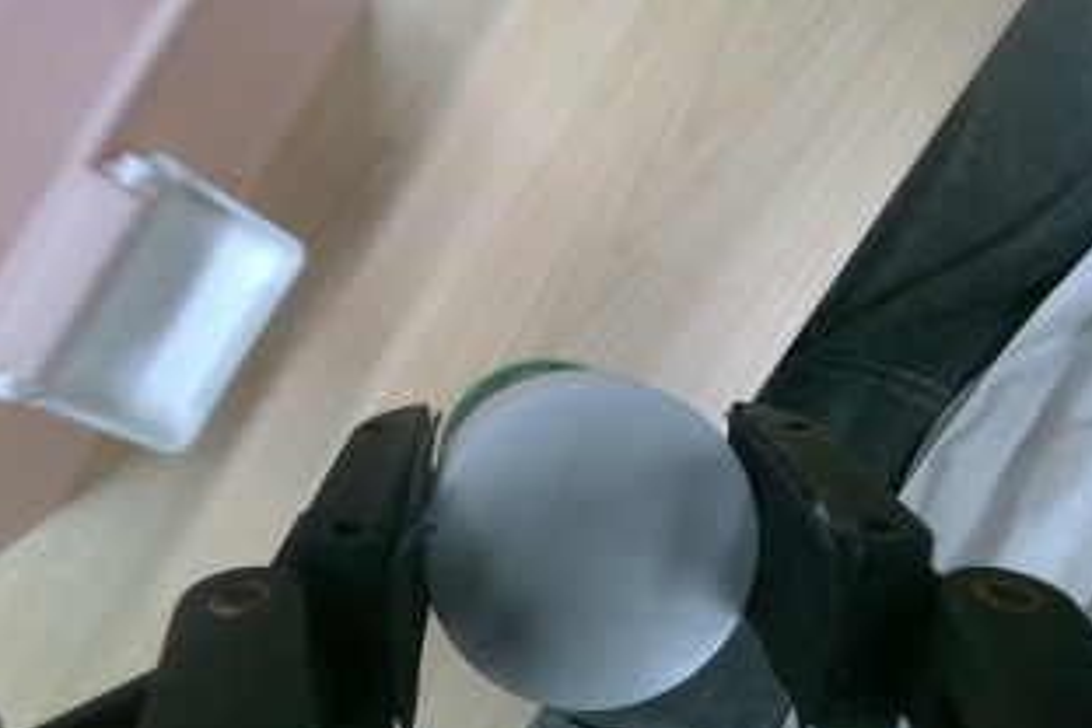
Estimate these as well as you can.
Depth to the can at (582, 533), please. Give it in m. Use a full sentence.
From where the picture was taken, the can at (582, 533) is about 0.090 meters away.
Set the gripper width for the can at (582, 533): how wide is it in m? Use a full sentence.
The can at (582, 533) is approximately 0.040 meters in width.
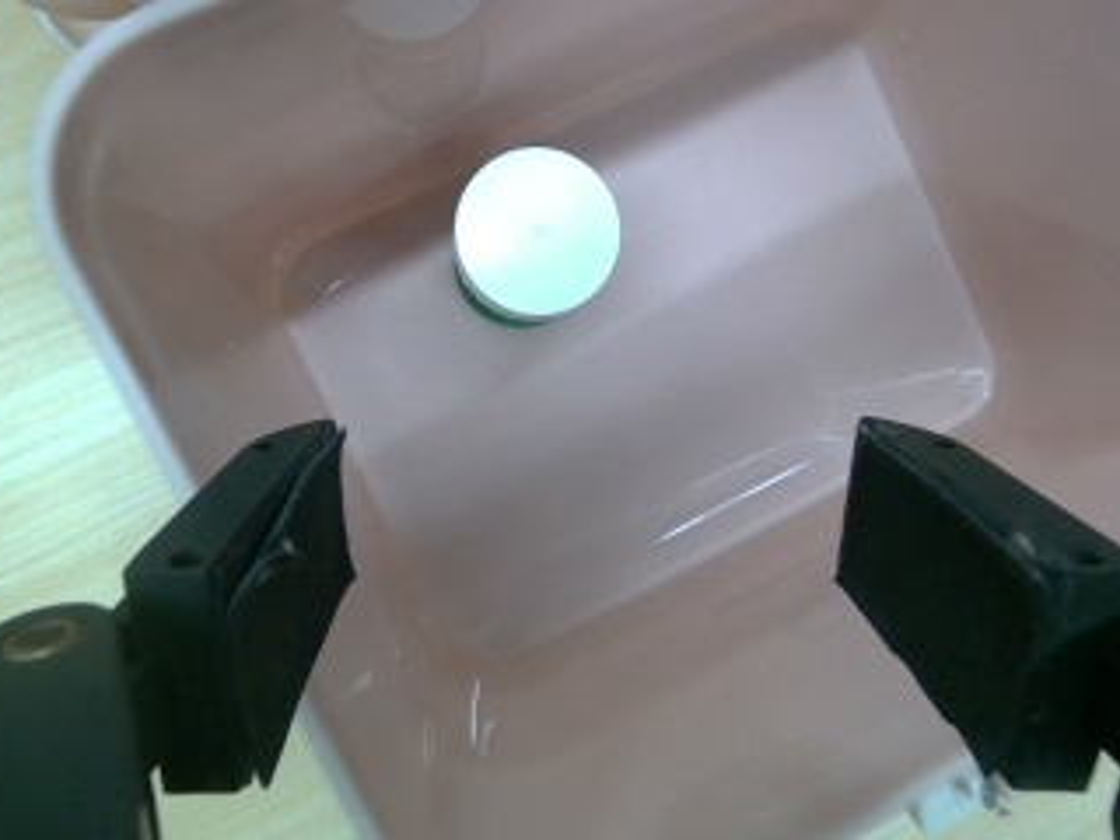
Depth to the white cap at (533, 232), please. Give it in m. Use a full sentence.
From where the picture was taken, the white cap at (533, 232) is about 0.180 meters away.
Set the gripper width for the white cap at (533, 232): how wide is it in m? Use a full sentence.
The white cap at (533, 232) is approximately 0.040 meters in width.
